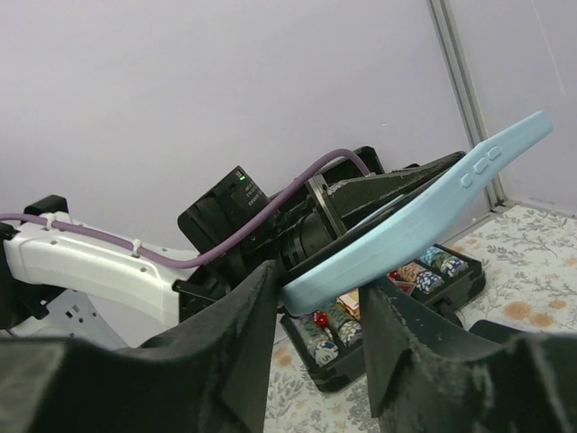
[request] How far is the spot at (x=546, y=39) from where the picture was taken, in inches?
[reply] That's 23.3 inches.
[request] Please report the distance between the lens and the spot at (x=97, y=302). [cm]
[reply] Depth: 77.6 centimeters.
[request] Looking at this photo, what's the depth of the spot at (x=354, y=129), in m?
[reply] It's about 0.804 meters away.
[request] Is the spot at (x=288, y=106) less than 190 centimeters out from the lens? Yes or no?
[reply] Yes
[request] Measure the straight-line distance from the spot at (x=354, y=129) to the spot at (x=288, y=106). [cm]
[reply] Somewhere around 14.5 centimeters.
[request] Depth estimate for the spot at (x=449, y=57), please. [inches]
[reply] Roughly 31.3 inches from the viewpoint.
